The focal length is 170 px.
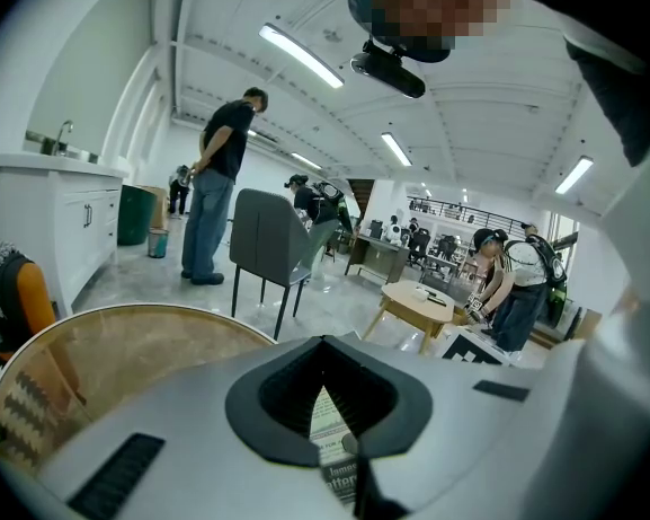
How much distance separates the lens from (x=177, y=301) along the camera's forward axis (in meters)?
0.94

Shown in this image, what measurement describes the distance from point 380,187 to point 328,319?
171.59 inches

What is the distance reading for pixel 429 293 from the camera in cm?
133.6

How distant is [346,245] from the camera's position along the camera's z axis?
5.39 m

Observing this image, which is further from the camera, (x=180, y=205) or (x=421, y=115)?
(x=180, y=205)

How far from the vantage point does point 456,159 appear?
9.060 ft

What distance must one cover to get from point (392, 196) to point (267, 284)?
14.247 feet

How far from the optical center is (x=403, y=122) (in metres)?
2.35

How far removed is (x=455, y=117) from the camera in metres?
1.71

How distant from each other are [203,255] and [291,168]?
4788 millimetres

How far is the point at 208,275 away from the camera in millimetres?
1271

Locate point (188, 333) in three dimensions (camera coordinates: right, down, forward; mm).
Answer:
(-343, 190, 341)

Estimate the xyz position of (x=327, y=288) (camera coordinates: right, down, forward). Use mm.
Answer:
(29, 356, 2118)

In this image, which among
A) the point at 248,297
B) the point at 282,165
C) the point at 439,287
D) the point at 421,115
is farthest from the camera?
the point at 282,165

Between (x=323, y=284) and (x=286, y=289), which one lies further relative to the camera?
(x=323, y=284)

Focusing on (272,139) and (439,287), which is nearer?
(439,287)

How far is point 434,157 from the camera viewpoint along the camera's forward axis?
10.047ft

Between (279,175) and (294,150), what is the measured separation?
895 millimetres

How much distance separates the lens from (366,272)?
337.6 cm

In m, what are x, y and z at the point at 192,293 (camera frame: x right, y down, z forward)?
(-1.019, 0.270, 1.093)

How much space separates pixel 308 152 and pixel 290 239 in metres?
4.95

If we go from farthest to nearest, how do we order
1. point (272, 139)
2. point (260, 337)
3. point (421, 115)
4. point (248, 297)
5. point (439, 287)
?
point (272, 139) → point (439, 287) → point (421, 115) → point (248, 297) → point (260, 337)

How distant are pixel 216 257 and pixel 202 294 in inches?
37.48
